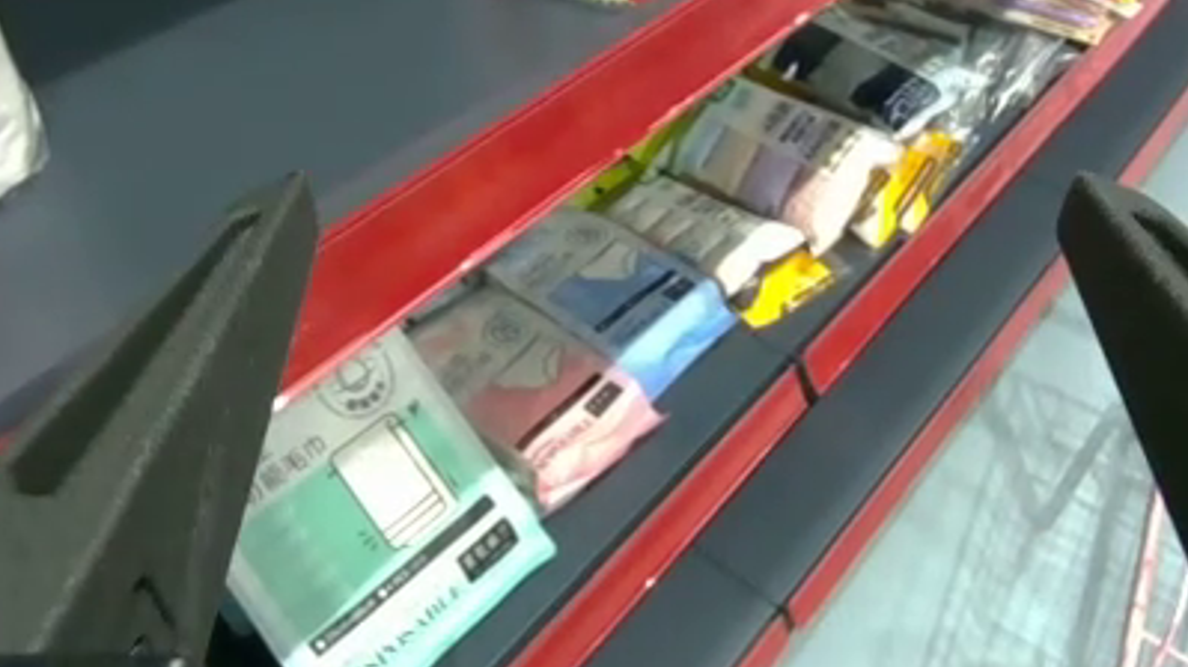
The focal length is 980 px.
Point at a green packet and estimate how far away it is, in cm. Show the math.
Position in the image: (394, 540)
Endpoints: (254, 622), (485, 448)
Apparent span = √((485 - 254)² + (622 - 448)²) = 289 px
Actual span ≈ 17.1 cm
Depth = focal length × actual span / apparent span = 980 × 17.1 / 289 = 58.0 cm
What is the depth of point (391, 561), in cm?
60.8
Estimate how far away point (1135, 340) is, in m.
0.12
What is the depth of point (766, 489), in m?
1.13
